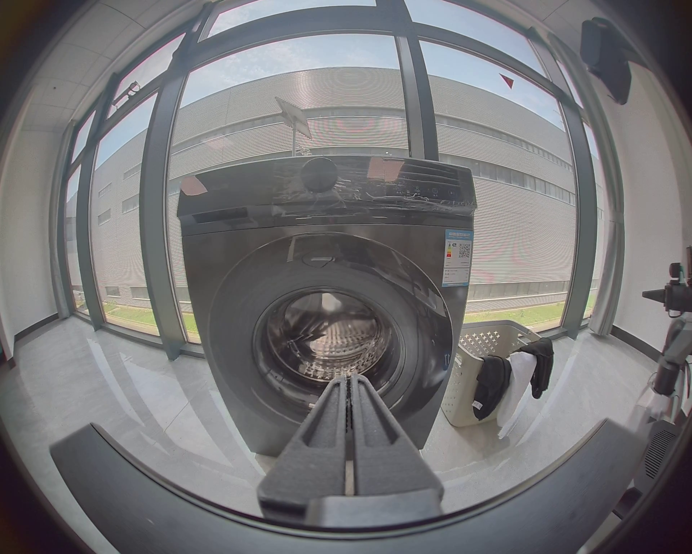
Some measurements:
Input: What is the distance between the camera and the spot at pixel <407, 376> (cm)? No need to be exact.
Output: 34 cm.
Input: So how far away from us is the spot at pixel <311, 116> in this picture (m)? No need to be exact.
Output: 0.75 m.
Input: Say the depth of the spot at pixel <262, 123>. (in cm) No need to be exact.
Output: 76 cm.
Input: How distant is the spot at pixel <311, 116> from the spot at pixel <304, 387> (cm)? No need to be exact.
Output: 113 cm.
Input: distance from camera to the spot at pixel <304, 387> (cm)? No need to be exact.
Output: 42 cm.
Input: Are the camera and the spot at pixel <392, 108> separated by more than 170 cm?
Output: No.
